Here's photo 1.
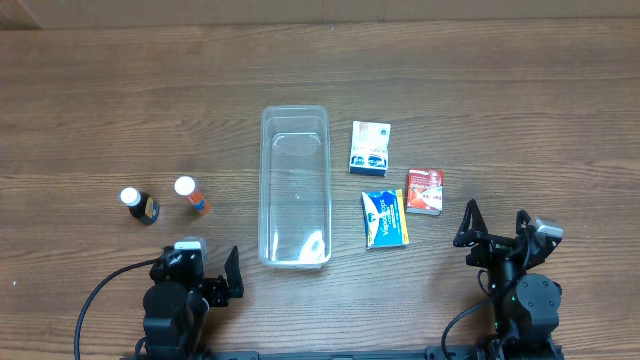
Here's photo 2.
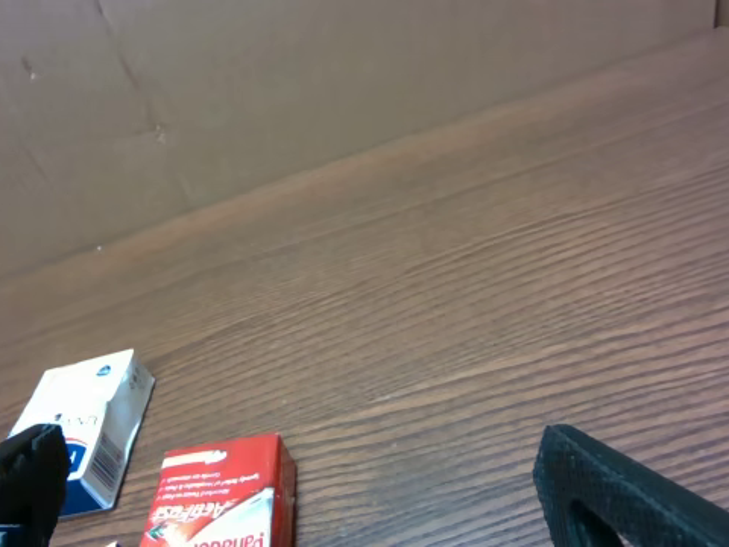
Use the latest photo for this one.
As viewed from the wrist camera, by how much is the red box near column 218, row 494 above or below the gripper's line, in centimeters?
13.5 cm down.

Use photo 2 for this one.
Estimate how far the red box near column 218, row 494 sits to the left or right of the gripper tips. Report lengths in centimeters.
4.0 cm to the left.

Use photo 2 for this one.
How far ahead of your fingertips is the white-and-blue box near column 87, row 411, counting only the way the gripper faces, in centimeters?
About 18.0 cm.

